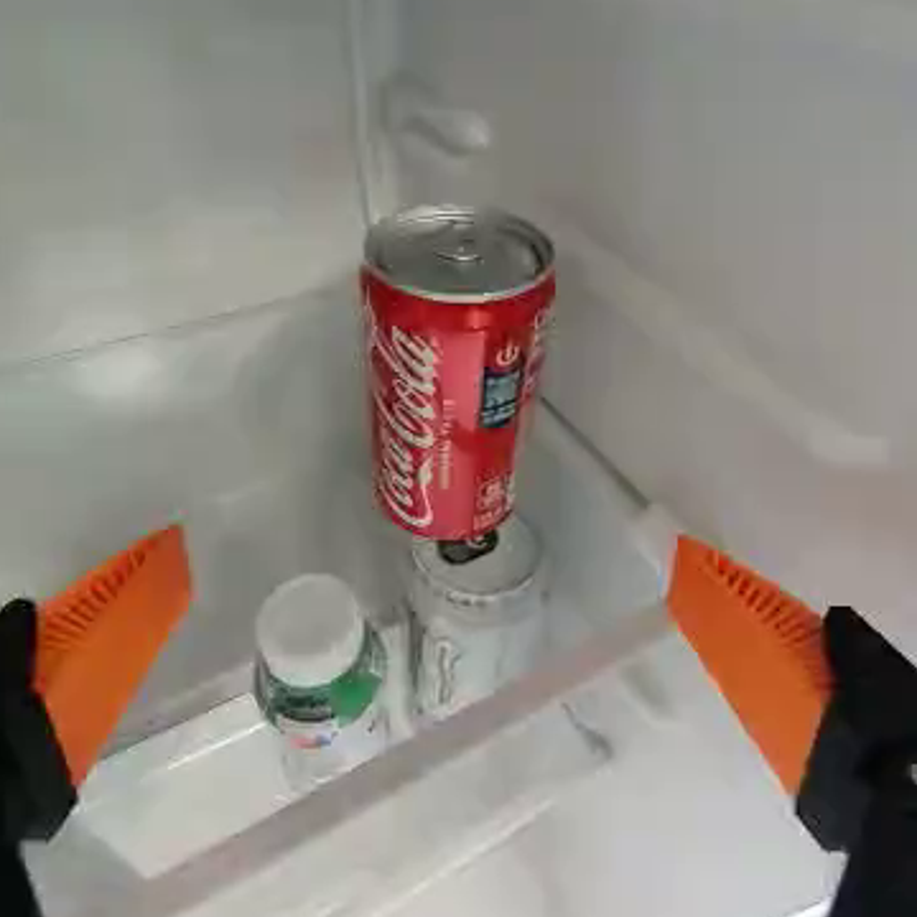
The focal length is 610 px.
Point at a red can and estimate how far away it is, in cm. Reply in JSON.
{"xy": [454, 278], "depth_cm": 15.9}
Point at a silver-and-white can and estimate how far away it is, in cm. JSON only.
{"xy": [477, 592], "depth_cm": 22.7}
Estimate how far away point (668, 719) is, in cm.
27.5
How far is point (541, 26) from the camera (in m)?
0.20
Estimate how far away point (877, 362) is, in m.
0.14
